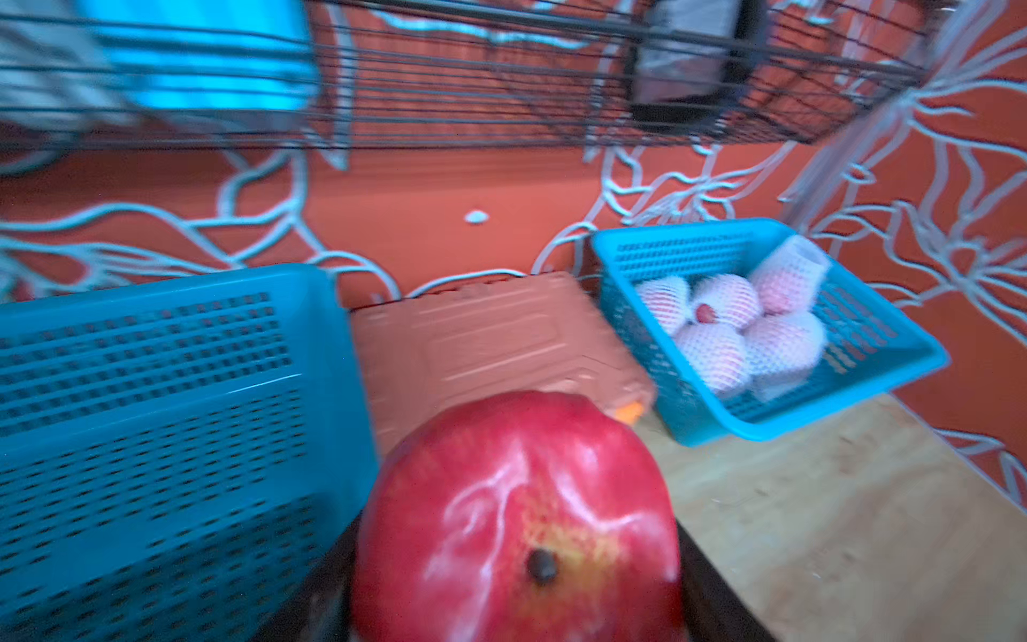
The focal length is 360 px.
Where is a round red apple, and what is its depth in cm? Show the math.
Location: (519, 540)
Endpoints: (362, 516), (674, 516)
Apparent span = 674 − 362 = 312 px
Actual span ≈ 5.9 cm
Depth = focal length × actual span ÷ apparent span = 360 × 5.9 ÷ 312 = 6.8 cm
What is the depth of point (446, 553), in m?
0.060
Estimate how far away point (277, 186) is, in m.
0.271
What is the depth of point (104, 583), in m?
0.235
